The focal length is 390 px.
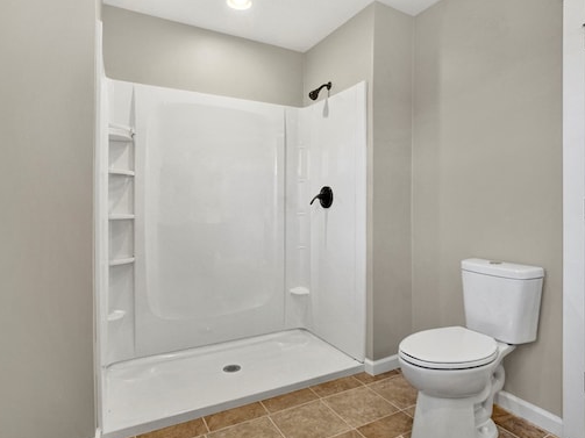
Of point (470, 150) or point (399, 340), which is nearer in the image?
point (470, 150)

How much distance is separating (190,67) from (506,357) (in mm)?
2651

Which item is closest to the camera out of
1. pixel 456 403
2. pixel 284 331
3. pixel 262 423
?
pixel 456 403

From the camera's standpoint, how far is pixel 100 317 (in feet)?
6.00

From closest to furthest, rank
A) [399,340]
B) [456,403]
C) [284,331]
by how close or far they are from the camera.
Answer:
[456,403] → [399,340] → [284,331]

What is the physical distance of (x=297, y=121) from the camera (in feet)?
9.94

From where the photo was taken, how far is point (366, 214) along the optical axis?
2.36m

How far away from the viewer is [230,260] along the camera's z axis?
2821 mm

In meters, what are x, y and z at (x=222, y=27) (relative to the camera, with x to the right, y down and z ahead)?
(-0.49, -1.36, 2.73)

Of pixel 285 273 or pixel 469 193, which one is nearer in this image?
pixel 469 193

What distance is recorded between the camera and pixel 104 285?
2143 mm

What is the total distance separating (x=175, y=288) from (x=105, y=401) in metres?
0.77

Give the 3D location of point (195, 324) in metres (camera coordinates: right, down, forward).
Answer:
(-0.66, 0.72, 2.72)

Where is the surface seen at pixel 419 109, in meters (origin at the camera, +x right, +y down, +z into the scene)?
(0.81, -0.70, 2.39)

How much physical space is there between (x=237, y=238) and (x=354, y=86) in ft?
4.38

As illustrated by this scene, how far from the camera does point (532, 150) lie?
1.74 meters

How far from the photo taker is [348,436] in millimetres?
1742

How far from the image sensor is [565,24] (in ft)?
5.10

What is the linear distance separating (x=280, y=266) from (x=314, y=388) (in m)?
1.01

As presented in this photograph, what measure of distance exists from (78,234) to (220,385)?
45.5 inches

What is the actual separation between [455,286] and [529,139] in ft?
2.93

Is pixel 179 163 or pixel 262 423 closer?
pixel 262 423

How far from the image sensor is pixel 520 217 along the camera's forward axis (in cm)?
179
